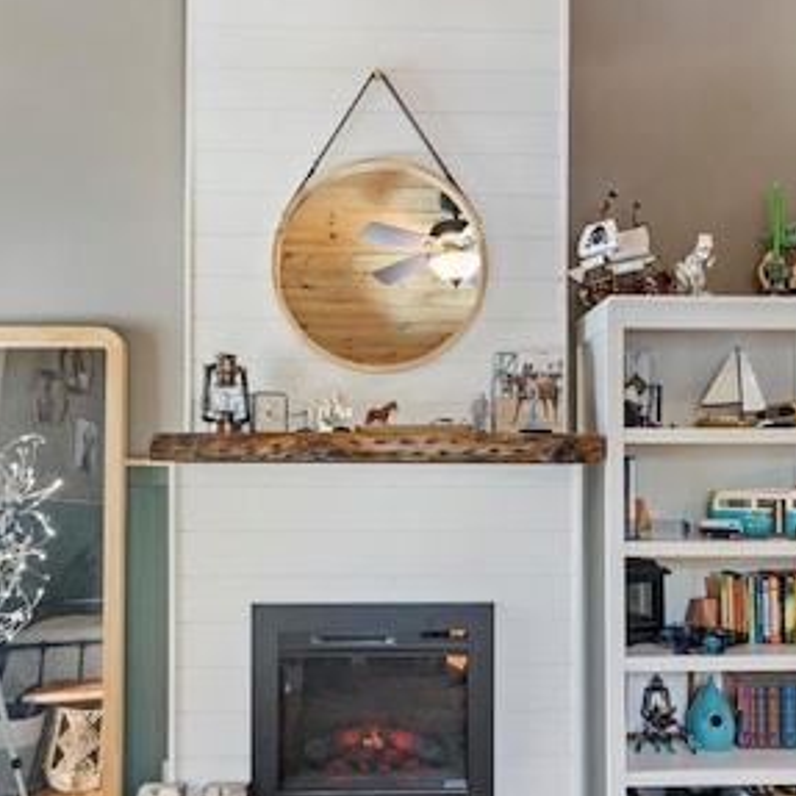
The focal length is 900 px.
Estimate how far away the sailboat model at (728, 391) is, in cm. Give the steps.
Endpoints: (735, 346), (735, 426)
Real size ≈ 25.0 cm
Apparent size = 426 - 346 = 80 px
Distance from the camera = focal length × real size / apparent size = 900 × 25.0 / 80 = 281.2 cm
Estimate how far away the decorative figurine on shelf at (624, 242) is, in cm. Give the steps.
Endpoints: (610, 190), (639, 294)
Real size ≈ 32.0 cm
Apparent size = √((639 - 610)² + (294 - 190)²) = 108 px
Distance from the camera = focal length × real size / apparent size = 900 × 32.0 / 108 = 266.7 cm
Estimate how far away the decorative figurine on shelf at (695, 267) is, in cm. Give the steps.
Endpoints: (703, 232), (686, 294)
Real size ≈ 19.2 cm
Apparent size = √((703 - 686)² + (294 - 232)²) = 64 px
Distance from the camera = focal length × real size / apparent size = 900 × 19.2 / 64 = 270.0 cm
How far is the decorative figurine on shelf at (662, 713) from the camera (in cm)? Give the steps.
Endpoints: (657, 673), (657, 751)
Real size ≈ 24.5 cm
Apparent size = 751 - 673 = 78 px
Distance from the camera = focal length × real size / apparent size = 900 × 24.5 / 78 = 282.7 cm
